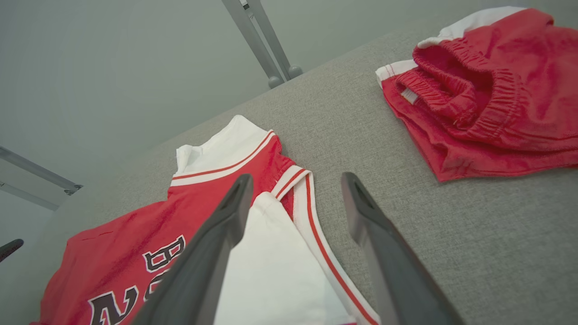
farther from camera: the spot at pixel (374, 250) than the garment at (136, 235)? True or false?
false
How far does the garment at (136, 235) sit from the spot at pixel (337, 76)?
330 millimeters
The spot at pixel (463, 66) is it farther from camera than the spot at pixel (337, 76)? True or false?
false
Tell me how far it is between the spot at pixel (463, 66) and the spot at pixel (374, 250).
199 millimeters
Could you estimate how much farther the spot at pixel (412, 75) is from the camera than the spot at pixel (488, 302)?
81 millimeters
